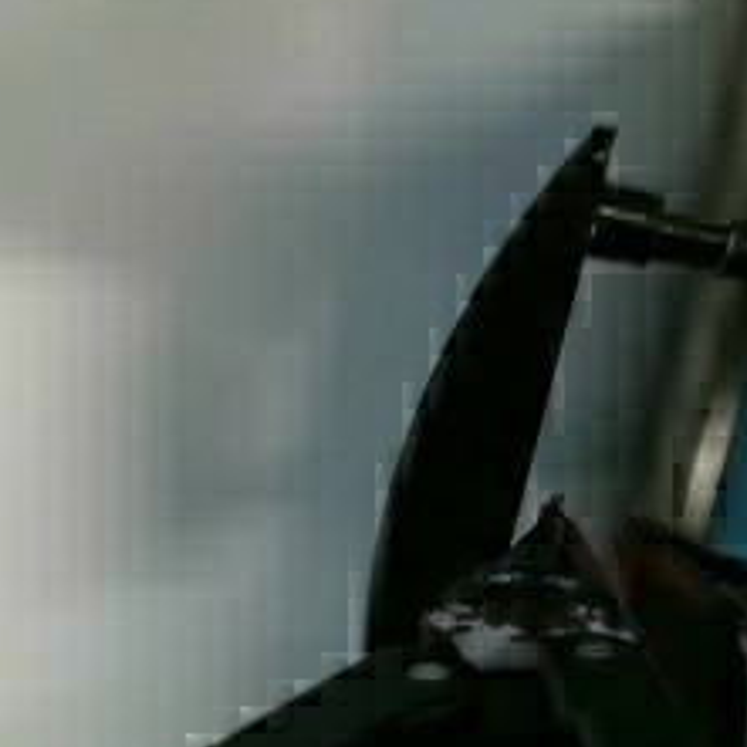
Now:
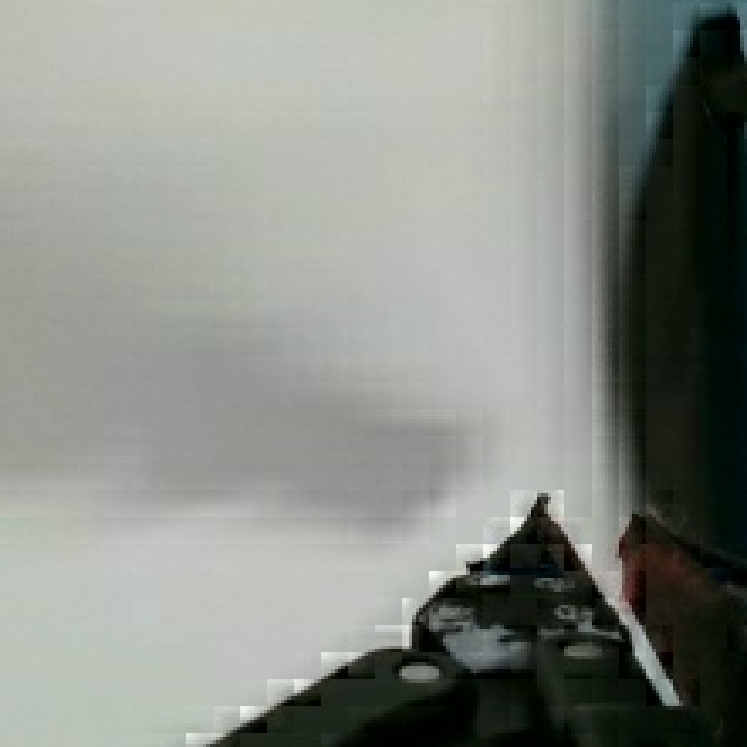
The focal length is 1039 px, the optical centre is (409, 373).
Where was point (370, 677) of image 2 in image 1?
on the gripper
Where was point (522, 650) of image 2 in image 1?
on the gripper
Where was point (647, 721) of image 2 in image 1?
on the gripper
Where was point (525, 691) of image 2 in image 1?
on the gripper
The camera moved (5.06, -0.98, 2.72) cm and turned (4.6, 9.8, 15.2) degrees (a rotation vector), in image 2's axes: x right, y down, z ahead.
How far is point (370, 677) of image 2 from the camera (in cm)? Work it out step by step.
Match in image 1: it moves with the camera, so can't triangulate
Depth ~ 10.6 cm
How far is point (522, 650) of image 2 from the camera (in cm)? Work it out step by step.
Match in image 1: it moves with the camera, so can't triangulate
Depth ~ 11.2 cm
